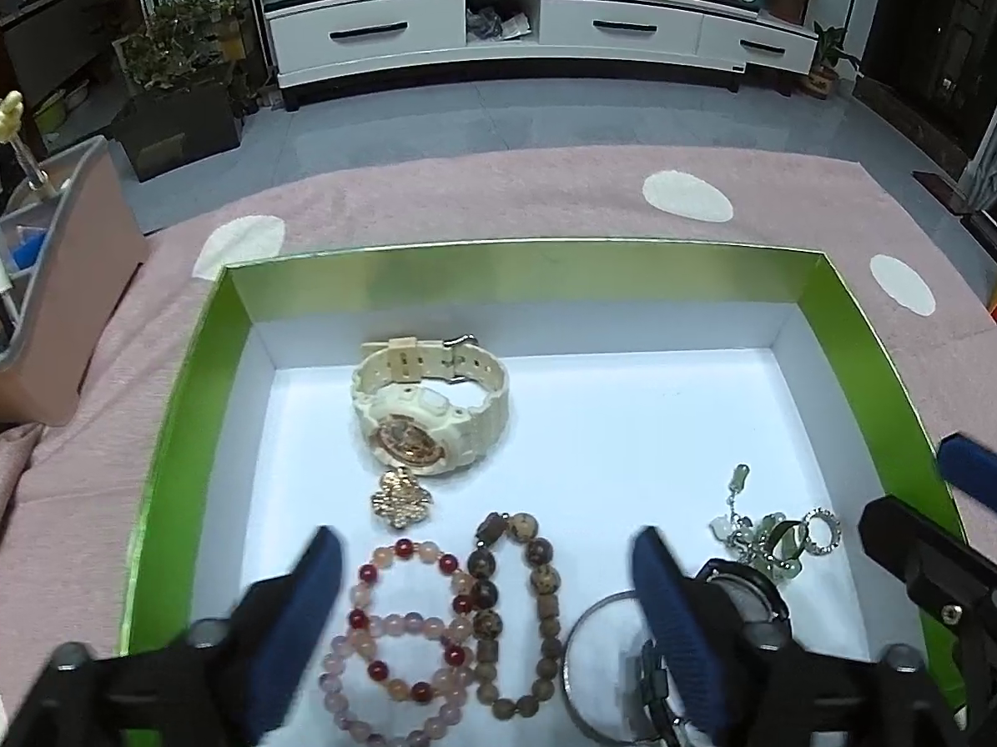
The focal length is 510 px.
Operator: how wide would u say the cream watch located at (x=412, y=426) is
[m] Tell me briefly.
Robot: Approximately 0.060 metres.
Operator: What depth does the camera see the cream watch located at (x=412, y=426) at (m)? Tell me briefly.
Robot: I'd estimate 0.192 metres.
